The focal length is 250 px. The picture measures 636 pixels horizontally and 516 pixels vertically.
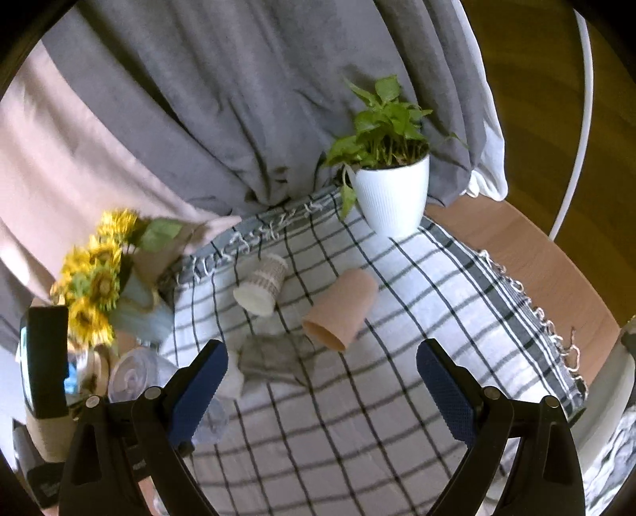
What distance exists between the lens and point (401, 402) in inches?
10.53

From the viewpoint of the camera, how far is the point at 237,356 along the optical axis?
0.325 m

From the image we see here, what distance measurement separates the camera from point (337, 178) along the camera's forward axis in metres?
0.514

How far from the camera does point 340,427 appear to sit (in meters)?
0.268

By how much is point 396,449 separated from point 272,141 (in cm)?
48.7

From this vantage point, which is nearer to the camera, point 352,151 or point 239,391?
point 352,151

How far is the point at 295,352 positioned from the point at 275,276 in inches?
5.11

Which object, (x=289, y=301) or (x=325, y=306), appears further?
(x=289, y=301)

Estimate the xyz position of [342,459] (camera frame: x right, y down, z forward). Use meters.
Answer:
(0.027, 0.233, 0.240)

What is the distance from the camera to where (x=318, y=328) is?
33.5cm

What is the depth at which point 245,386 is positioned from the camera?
33.4 cm

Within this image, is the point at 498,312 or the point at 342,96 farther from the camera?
the point at 342,96

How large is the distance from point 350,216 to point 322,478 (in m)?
0.468

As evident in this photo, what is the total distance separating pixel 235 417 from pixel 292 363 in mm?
136

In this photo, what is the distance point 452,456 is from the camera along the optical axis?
0.201 meters

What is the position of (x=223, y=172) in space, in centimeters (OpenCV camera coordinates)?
(-18.5, -18.9, 40.7)

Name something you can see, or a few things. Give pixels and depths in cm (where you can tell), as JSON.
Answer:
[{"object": "potted plant", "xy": [390, 199], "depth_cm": 35.3}, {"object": "grey see-through cup", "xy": [274, 359]}, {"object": "patterned paper cup", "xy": [262, 288], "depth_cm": 37.1}, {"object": "pink cup", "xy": [342, 314], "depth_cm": 30.3}]

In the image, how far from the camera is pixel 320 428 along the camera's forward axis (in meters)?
0.274
